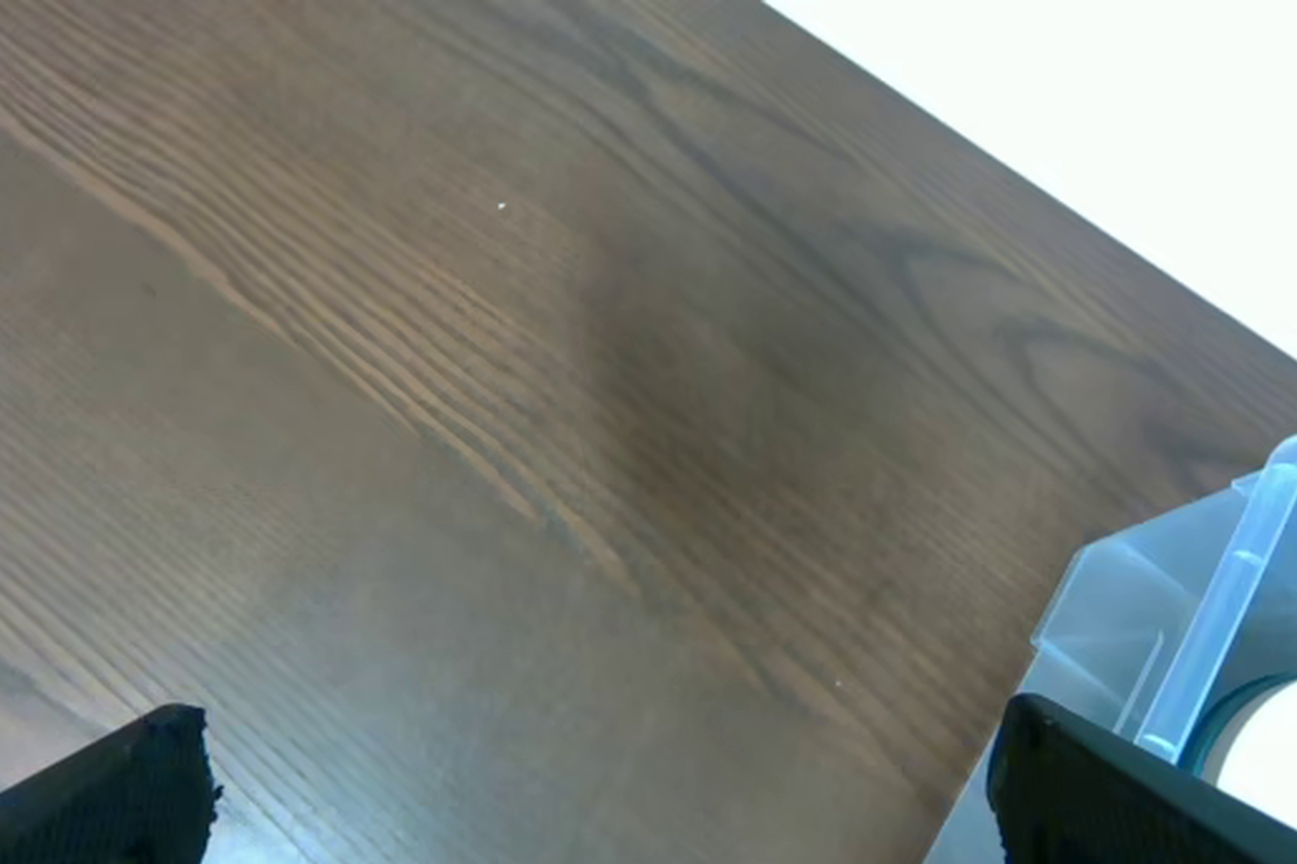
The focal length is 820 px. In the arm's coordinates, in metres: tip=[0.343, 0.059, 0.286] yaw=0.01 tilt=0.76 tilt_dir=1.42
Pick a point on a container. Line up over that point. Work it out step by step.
Container: pixel (1225, 595)
Spot straight below the gripper: (484, 712)
Offset right in the image ≈ 0.256 m
Offset up in the image ≈ 0.042 m
Image right, in the arm's axes = (cos(yaw), sin(yaw)) = (cos(0.01), sin(0.01)) = (1.000, 0.010)
Image up, in the arm's axes = (-sin(yaw), cos(yaw)) = (-0.010, 1.000)
Move = offset right × image right + offset up × image up = 0.256 × (1.000, 0.010) + 0.042 × (-0.010, 1.000) = (0.256, 0.045) m
New position = tip + move = (0.343, 0.059) + (0.256, 0.045) = (0.599, 0.104) m
Distance to move = √(0.256² + 0.045²) = 0.260 m
Lined up already (within 0.02 m)? 0.260 ≥ 0.02, so no
